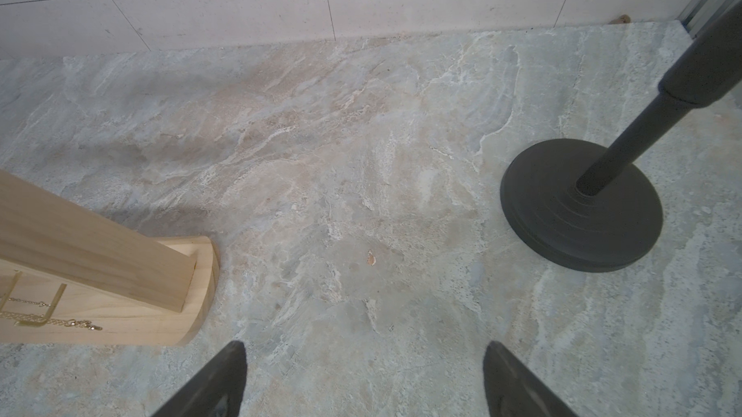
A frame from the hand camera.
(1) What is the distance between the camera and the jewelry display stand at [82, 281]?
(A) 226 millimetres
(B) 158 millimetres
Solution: B
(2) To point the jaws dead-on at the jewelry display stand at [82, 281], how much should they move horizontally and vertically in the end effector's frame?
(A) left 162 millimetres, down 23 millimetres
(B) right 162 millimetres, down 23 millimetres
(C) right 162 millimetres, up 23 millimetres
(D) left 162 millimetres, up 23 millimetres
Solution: A
